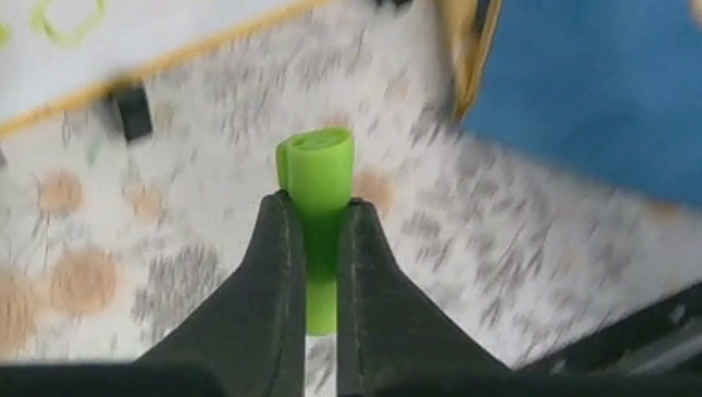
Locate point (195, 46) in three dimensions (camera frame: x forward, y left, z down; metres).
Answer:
(0.343, 0.068, -0.067)

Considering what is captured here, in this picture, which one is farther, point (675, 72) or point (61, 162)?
point (675, 72)

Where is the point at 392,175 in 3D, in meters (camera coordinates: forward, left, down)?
(0.418, -0.022, -0.013)

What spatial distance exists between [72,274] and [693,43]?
16.60 inches

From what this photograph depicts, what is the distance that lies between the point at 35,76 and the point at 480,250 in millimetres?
253

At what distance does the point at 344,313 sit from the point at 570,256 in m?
0.40

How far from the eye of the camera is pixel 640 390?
0.113ft

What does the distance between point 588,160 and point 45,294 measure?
30.9 cm

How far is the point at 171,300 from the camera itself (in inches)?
14.15

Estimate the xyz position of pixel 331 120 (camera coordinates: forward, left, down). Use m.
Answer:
(0.403, 0.010, -0.040)

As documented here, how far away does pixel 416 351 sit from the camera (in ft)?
0.27

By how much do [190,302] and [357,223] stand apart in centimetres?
24.9

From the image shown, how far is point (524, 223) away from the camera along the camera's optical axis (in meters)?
0.46

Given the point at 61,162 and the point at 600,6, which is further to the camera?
the point at 600,6

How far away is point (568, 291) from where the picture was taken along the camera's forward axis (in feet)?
1.55

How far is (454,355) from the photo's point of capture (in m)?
0.08

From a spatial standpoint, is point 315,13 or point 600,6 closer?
point 315,13

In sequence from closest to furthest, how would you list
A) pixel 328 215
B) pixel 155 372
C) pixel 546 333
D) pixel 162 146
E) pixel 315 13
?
pixel 155 372 → pixel 328 215 → pixel 162 146 → pixel 315 13 → pixel 546 333

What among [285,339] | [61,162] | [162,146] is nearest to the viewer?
[285,339]

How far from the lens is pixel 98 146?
34.6 cm

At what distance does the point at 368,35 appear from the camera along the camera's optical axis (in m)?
0.42

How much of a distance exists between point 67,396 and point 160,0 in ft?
0.97

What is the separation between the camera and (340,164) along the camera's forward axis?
0.14m
